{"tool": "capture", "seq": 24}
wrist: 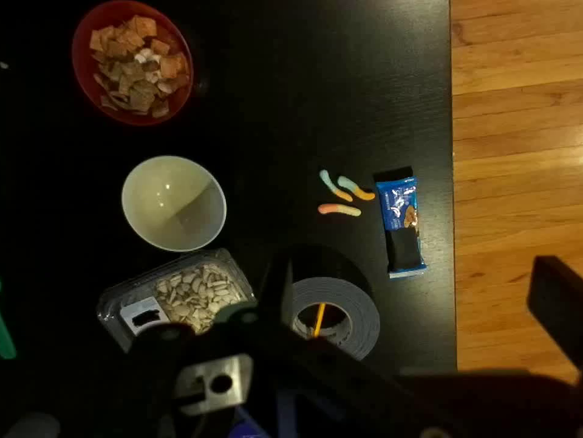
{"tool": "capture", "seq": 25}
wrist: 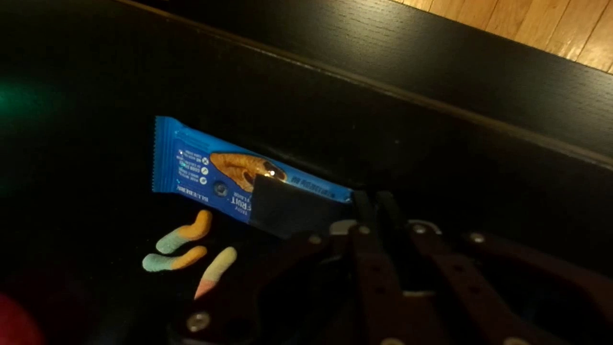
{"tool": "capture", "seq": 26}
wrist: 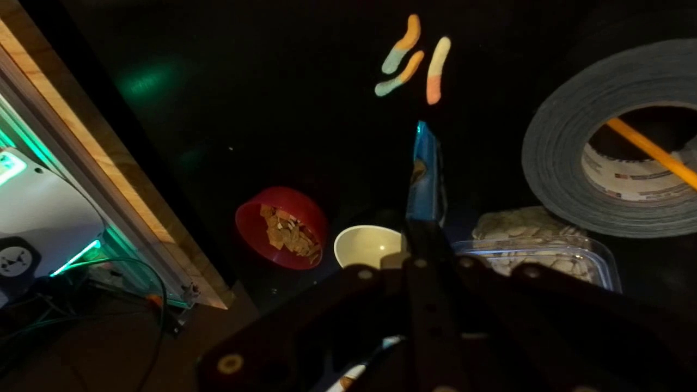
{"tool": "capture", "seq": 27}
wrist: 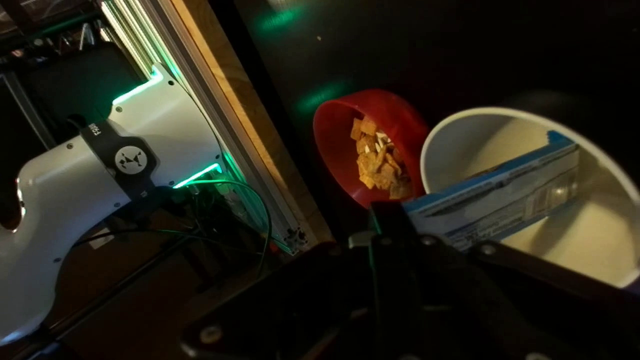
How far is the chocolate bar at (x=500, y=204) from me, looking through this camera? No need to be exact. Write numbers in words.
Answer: eighteen centimetres
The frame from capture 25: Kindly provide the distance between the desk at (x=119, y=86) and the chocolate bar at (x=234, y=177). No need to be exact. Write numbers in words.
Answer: ten centimetres
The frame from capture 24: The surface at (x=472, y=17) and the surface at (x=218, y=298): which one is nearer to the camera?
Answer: the surface at (x=218, y=298)
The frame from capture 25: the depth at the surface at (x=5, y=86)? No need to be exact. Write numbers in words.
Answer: twenty-six centimetres
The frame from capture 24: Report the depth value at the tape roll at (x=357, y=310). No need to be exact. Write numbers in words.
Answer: fifty-seven centimetres
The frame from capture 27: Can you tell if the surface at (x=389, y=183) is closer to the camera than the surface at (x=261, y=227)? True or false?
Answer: true
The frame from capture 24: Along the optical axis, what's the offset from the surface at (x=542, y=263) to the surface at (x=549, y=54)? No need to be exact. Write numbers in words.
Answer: one hundred four centimetres
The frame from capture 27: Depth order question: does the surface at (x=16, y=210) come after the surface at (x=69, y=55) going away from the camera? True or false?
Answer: false
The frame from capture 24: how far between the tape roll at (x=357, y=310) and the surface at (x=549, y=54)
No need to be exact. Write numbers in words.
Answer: one hundred five centimetres
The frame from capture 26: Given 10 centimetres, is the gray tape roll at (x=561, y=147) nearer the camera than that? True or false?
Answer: false
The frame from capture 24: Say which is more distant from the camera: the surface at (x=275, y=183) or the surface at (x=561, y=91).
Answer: the surface at (x=561, y=91)
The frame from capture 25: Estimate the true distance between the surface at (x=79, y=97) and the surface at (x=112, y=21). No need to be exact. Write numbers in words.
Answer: six centimetres
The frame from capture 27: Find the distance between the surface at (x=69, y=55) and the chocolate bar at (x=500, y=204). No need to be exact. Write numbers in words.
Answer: seventy-six centimetres
